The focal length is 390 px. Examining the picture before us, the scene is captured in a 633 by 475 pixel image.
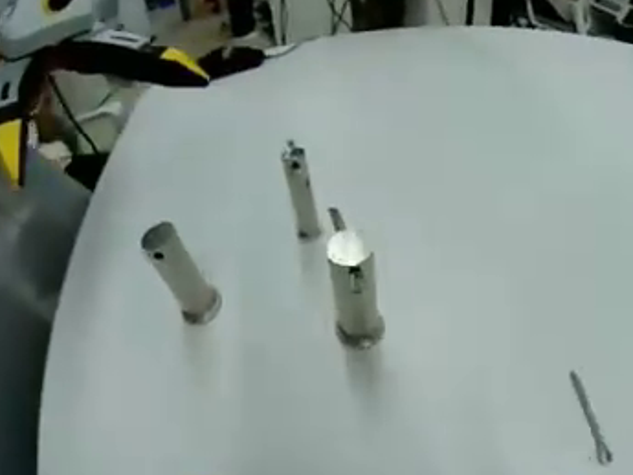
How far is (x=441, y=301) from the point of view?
205mm

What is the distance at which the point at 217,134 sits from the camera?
0.384 m

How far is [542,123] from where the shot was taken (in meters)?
0.326

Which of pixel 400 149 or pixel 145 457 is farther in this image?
pixel 400 149

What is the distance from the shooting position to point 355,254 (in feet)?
0.502

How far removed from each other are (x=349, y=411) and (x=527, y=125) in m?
0.310

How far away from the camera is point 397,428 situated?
16.1cm

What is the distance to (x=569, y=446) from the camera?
0.442 feet

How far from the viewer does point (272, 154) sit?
33.5cm

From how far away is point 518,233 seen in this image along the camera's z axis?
9.11 inches

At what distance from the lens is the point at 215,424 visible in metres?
0.177

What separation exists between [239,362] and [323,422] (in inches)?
2.31

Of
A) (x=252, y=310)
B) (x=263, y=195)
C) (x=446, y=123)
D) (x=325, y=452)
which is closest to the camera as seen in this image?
(x=325, y=452)

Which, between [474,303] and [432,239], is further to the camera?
[432,239]

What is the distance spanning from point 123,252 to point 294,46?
419 millimetres

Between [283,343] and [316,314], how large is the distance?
2.5cm

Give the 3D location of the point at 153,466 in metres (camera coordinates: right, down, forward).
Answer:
(-0.091, 0.113, 0.165)

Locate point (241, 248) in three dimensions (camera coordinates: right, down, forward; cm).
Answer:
(-5.1, 0.6, 26.0)

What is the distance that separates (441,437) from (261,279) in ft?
0.458

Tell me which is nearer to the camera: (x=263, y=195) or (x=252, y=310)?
(x=252, y=310)

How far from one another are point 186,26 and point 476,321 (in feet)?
16.603

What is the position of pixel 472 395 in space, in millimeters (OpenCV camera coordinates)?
(74, 74, 164)

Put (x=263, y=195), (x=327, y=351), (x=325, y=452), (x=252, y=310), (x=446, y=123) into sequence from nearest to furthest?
(x=325, y=452) < (x=327, y=351) < (x=252, y=310) < (x=263, y=195) < (x=446, y=123)
